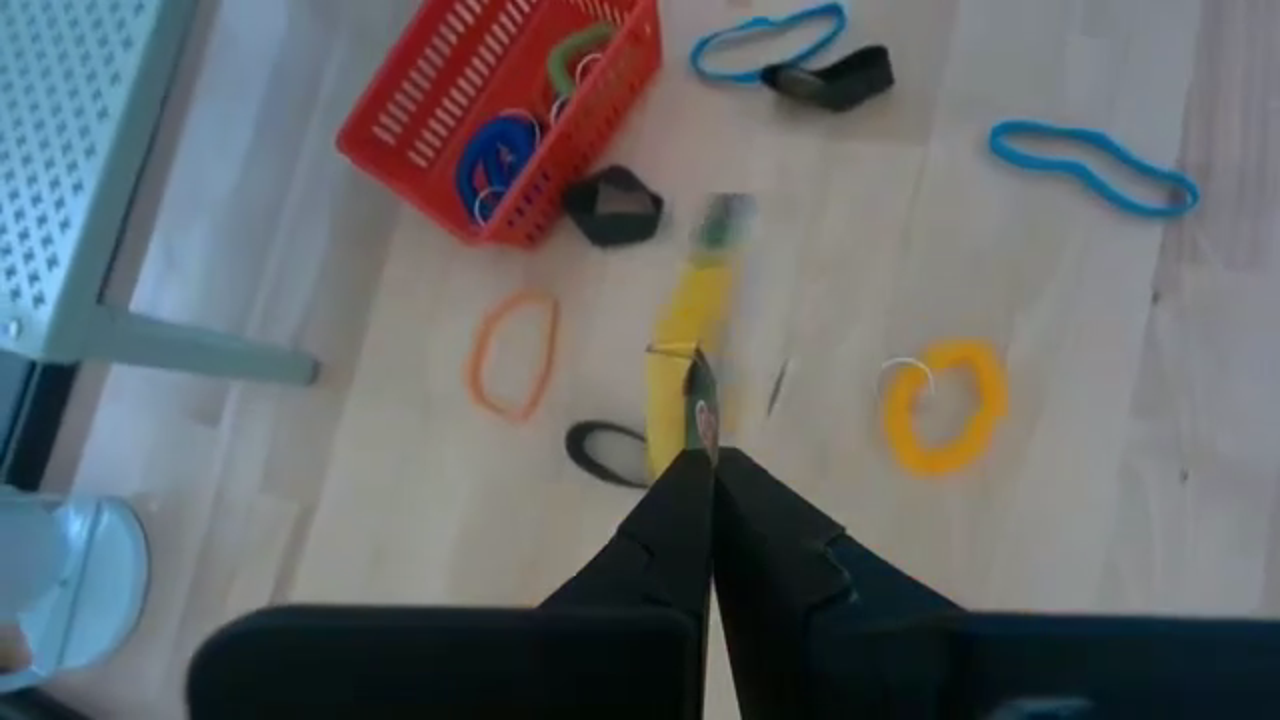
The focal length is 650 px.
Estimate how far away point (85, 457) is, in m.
0.435
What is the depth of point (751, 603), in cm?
7.7
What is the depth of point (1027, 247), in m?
0.272
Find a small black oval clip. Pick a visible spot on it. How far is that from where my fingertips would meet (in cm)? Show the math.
Where the fingertips would meet: at (706, 479), depth ≈ 11.0 cm
Small black oval clip: at (837, 87), depth ≈ 29.2 cm
Forward = object depth - fingertip depth = 29.2 - 11.0 = 18.2 cm
Right of the fingertips ≈ 7.6 cm
Down from the fingertips ≈ -14.6 cm
Total distance = √(forward² + right² + down²) = √(18.2² + 7.6² + (-14.6)²) = 24.5 cm
